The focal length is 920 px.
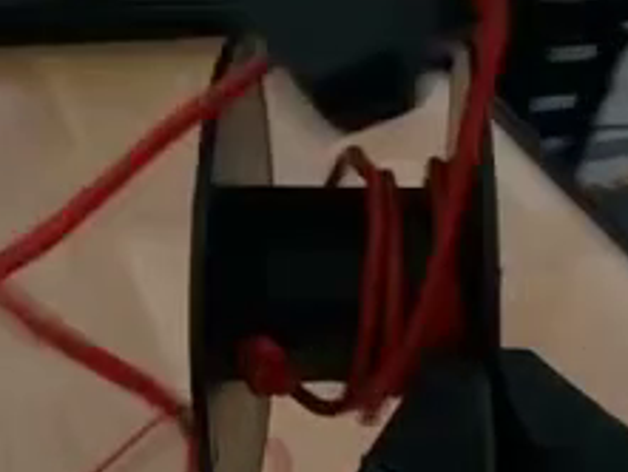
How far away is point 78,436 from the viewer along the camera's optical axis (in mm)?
344

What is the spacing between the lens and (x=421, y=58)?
95 mm

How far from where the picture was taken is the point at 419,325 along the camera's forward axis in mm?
115

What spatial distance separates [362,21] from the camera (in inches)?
3.65

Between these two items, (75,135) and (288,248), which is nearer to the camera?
(288,248)

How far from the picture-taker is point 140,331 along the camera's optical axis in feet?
1.28

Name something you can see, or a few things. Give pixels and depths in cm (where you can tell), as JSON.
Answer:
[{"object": "small black spool", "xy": [350, 265], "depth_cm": 12.7}, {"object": "strand", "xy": [484, 29]}]

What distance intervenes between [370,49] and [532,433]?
0.133 ft

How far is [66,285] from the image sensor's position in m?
0.40

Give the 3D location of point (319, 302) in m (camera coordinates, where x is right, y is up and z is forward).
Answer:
(0.001, -0.009, 0.126)

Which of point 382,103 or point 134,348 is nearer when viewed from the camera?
point 382,103

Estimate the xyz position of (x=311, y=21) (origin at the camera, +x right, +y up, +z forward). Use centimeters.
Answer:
(0.0, 2.2, 9.5)

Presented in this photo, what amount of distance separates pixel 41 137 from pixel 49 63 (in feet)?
0.26

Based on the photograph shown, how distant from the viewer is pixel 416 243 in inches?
5.00

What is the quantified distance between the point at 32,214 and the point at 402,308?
346mm

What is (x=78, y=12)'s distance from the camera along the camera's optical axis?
1.841 feet

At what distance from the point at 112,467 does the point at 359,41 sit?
0.894 feet

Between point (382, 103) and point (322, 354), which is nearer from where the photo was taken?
point (382, 103)
